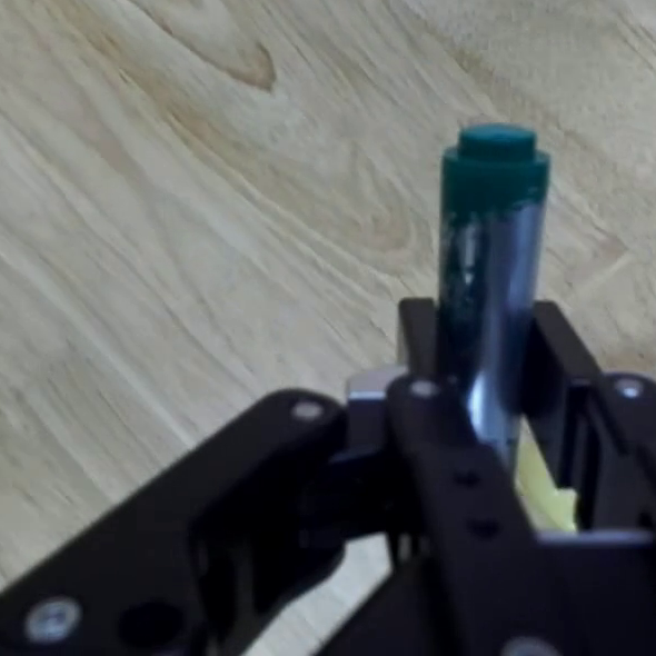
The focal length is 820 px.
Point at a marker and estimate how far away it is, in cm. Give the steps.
Location: (493, 165)
Endpoints: (439, 289), (533, 300)
Size in the image = √((533 - 439)² + (300 - 289)²) = 95 px
Actual size ≈ 1.7 cm
Depth = focal length · actual size / size in the image = 820 · 1.7 / 95 = 14.7 cm
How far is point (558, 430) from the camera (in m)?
0.141
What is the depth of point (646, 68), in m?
0.311
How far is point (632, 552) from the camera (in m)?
0.094
